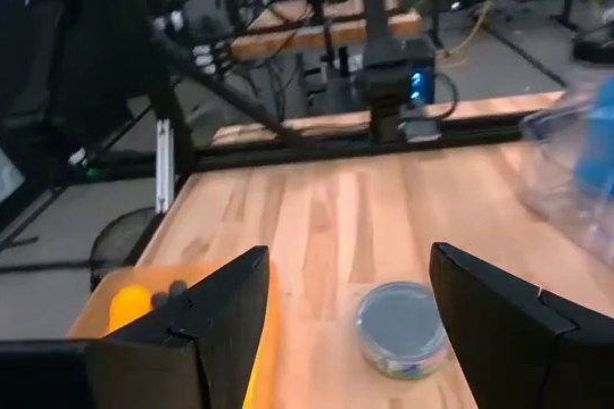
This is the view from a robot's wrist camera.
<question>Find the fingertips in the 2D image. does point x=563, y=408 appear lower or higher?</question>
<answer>Point x=563, y=408 is lower in the 2D image.</answer>
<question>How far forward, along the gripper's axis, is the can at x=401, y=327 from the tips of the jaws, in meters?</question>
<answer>Still 0.174 meters.</answer>
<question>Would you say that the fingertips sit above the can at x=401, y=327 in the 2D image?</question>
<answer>Yes.</answer>
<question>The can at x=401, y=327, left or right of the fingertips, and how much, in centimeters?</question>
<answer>5.9 centimeters to the right, more or less.</answer>
